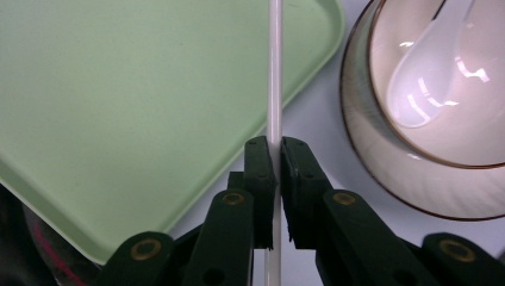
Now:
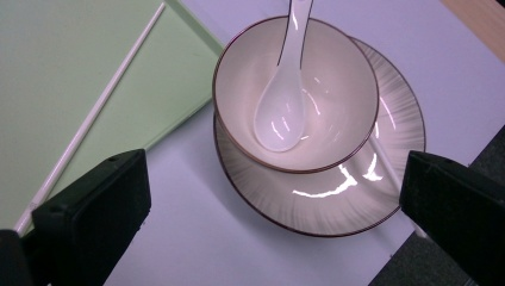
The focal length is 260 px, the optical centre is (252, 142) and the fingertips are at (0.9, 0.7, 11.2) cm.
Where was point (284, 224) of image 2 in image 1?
[416, 206]
